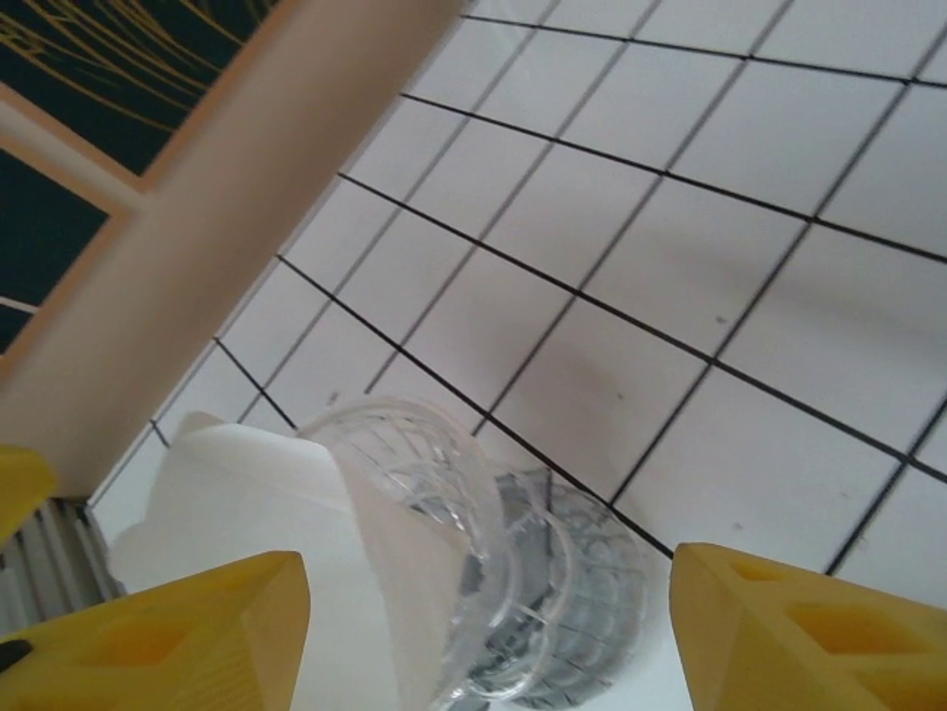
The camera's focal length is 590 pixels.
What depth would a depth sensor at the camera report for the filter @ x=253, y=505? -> Around 13.8cm.
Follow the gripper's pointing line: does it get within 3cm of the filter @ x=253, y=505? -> No.
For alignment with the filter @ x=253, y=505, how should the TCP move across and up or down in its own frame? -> 5.4cm to the left; 2.0cm down.
